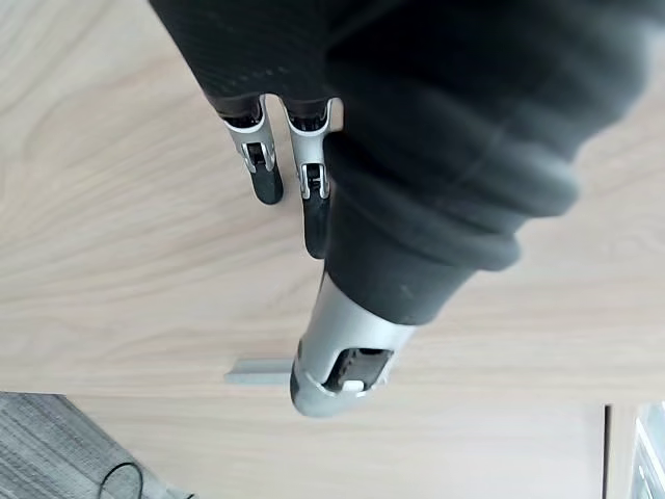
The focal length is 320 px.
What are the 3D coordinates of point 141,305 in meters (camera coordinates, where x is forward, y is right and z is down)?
(0.296, -0.180, 0.033)

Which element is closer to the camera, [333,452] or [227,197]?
[227,197]

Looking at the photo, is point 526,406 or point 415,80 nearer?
point 415,80

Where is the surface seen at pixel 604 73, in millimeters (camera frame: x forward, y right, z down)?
(42, 34, -25)

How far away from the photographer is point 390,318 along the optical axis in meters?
0.070

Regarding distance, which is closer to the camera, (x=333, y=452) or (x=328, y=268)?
(x=328, y=268)

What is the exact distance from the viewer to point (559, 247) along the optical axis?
180 mm

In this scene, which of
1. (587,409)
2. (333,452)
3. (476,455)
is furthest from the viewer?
(333,452)

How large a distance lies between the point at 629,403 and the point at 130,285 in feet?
1.293

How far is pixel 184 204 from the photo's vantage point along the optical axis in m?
0.228

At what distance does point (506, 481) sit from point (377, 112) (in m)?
0.401

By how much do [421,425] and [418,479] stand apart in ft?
0.380

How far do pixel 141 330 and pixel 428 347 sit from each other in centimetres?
26.8

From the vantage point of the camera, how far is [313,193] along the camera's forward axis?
0.160 m

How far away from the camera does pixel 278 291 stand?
24.9 cm

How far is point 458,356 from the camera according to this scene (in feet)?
0.785

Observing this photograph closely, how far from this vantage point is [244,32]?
63 millimetres

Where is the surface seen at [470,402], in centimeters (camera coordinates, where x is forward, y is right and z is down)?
(26.5, 10.5, 10.9)

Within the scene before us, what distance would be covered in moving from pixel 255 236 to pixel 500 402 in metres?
0.225

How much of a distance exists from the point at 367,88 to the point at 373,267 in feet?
0.099

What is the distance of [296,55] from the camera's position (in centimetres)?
6.4

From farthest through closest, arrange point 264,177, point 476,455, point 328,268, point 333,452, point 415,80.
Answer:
point 333,452 → point 476,455 → point 264,177 → point 328,268 → point 415,80

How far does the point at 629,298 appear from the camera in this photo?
184 millimetres
